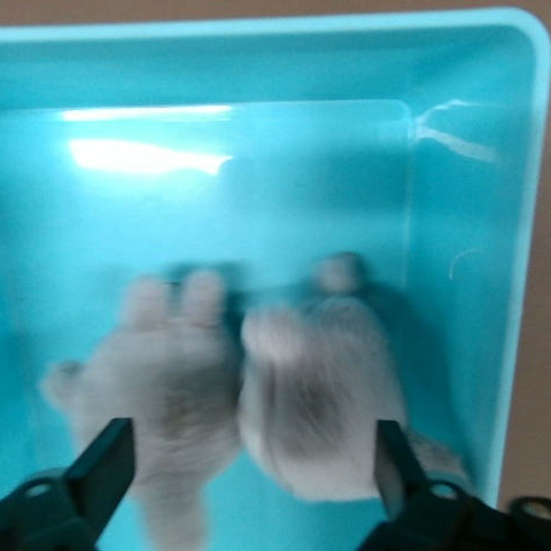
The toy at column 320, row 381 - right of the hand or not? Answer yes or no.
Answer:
yes
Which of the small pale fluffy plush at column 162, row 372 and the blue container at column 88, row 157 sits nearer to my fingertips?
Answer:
small pale fluffy plush
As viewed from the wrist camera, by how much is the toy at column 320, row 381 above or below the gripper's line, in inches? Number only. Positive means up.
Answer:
0.8
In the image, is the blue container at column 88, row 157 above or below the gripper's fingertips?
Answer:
above
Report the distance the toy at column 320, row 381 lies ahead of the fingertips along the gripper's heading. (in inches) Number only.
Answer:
0.7
